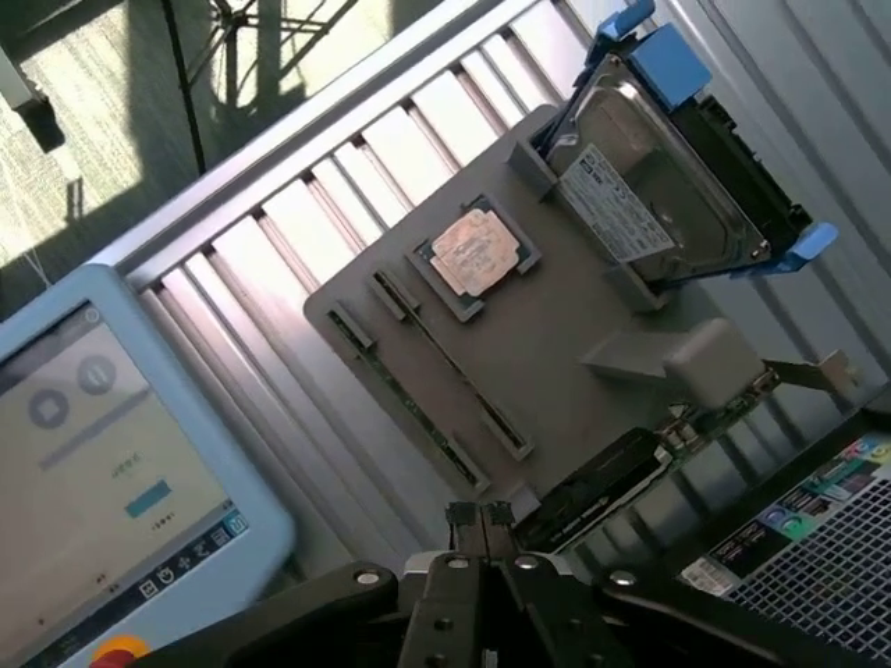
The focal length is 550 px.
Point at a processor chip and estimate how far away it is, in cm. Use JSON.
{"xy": [475, 253], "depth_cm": 33.3}
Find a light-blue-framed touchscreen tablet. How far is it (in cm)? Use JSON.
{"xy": [144, 529], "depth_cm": 31.4}
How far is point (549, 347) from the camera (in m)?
0.347
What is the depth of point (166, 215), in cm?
34.7
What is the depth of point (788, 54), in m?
0.357
